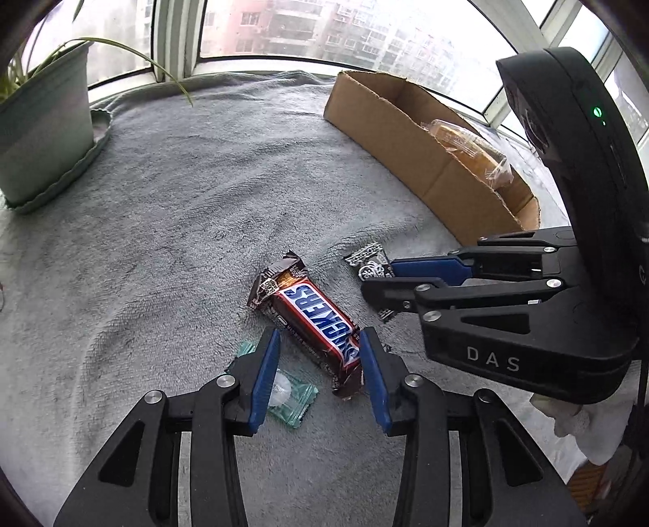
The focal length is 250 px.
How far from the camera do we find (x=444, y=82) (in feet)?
1.412

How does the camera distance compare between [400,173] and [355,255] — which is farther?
[400,173]

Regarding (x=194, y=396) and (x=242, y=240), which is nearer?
(x=194, y=396)

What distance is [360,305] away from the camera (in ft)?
0.496

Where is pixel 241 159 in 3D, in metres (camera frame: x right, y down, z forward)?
(-0.063, -0.090, 0.181)

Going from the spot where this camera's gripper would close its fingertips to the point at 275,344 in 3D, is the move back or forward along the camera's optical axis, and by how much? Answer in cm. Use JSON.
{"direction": "back", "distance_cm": 2.5}

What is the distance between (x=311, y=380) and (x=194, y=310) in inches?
2.85

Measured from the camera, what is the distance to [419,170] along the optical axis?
202 mm

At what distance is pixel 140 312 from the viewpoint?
10.9 centimetres

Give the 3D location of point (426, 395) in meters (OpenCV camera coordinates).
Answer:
(0.033, 0.039, 0.066)

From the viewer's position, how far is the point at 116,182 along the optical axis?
13.9cm

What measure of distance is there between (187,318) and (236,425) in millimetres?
75

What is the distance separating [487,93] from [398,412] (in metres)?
0.883

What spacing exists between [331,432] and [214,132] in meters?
0.249

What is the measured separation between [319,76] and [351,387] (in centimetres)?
41.7

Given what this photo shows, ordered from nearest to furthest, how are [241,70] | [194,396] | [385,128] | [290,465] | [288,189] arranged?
[194,396]
[290,465]
[288,189]
[385,128]
[241,70]

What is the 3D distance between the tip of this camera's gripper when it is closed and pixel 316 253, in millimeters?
54

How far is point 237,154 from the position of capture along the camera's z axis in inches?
7.15

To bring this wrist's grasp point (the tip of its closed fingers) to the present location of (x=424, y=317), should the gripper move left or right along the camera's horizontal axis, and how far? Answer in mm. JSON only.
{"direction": "right", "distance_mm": 39}

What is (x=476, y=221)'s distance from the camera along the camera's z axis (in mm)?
185

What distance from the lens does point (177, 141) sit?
175 mm

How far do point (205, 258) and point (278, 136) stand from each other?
14.2 cm

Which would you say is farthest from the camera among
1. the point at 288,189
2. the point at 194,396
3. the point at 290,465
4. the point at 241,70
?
the point at 241,70

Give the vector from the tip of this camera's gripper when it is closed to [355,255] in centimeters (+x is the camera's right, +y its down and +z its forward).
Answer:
(2.4, -4.4, 3.6)

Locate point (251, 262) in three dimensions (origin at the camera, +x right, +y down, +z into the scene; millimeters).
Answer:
(-40, -4, 143)

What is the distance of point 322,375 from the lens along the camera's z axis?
12.4cm
